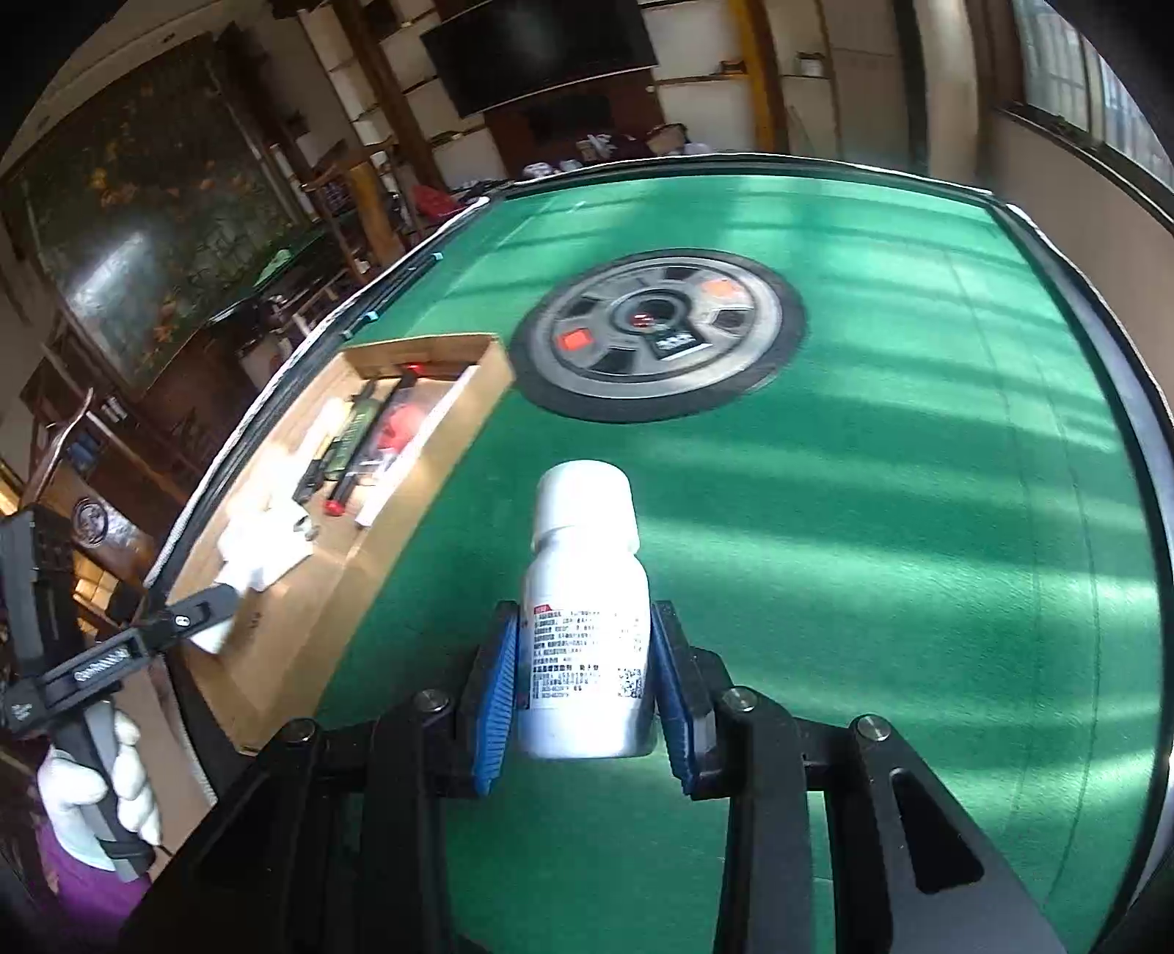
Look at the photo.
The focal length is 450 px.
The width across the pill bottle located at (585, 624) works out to 33 millimetres.
